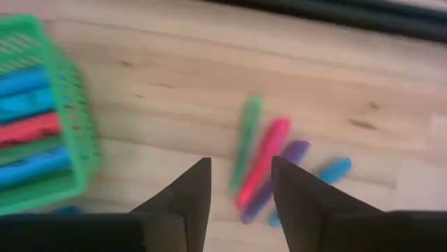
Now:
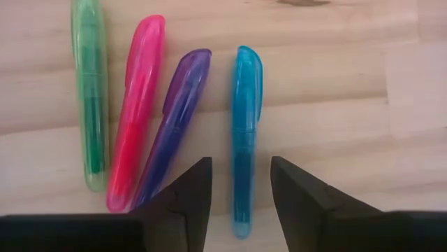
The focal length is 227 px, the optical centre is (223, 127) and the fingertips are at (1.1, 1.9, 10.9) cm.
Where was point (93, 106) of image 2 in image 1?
[243, 153]
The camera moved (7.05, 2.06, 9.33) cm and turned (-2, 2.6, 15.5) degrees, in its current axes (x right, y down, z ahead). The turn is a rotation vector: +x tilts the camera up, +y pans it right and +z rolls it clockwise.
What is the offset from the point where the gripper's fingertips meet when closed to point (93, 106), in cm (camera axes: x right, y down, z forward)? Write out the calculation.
Match in image 1: (243, 153)
Lens distortion: small
Corrected for the turn = (243, 153) rotated by (2, -2.6, -15.5) degrees = (238, 140)
Parallax in x = 238 - 93 = 145 px
Pixels from centre = 238 - 223 = 15 px
Depth = (focal length · move right - pixels from centre · move ahead) / parallax = (227 · 7.05 - 15 · 9.33) / 145 = (1600.35 - 139.95) / 145 = 1460.4 / 145 = 10.1 cm
Right of the camera = (x - centre x) · depth / focal length = (93 - 223) · 10.1 / 227 = -5.8 cm
Down from the camera = (y - centre y) · depth / focal length = (106 - 127) · 10.1 / 227 = -0.9 cm
From the fingertips = (right, down, depth) - fingertips = (-5.8, -0.9, 10.1) - (1.1, 1.9, 10.9) = (-6.9, -2.8, -0.8) cm
Between the fingers? no
